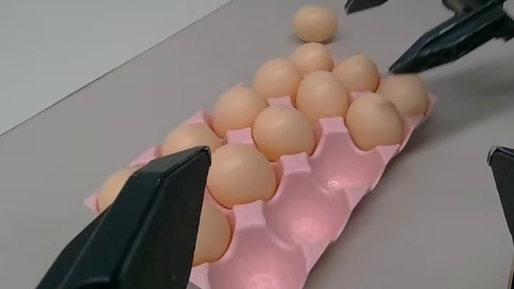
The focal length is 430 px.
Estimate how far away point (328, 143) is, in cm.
28.1
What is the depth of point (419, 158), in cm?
31.7
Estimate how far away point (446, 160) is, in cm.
31.5
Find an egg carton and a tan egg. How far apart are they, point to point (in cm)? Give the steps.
Egg carton: pixel (282, 235), depth: about 23.8 cm
Tan egg: pixel (282, 131), depth: about 26.6 cm
Offset across the image: about 5.9 cm
Depth offset = 26.6 - 23.8 = 2.8 cm
Distance = sqrt(offset across the image^2 + depth offset^2) = sqrt(5.9^2 + 2.8^2) = 6.5 cm
